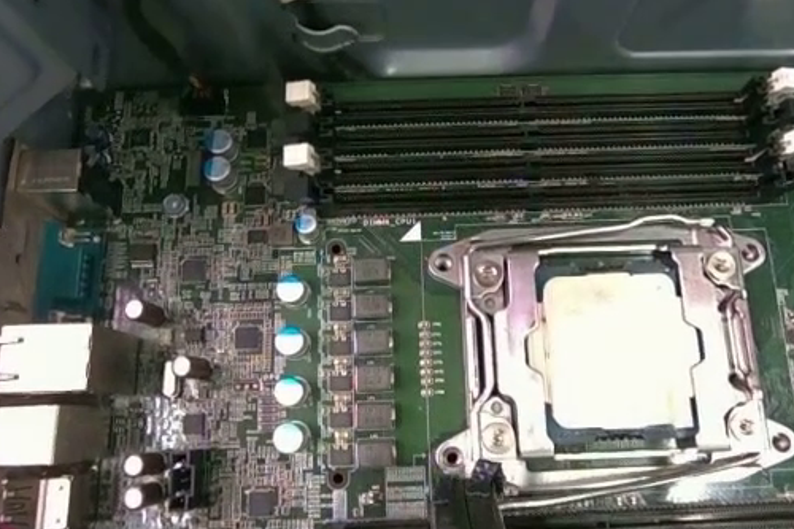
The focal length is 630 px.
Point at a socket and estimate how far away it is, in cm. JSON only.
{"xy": [615, 355], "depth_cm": 17.8}
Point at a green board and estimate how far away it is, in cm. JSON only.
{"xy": [205, 329], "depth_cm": 18.6}
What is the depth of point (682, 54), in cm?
20.3
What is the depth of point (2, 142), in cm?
16.5
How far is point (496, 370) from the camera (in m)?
0.180
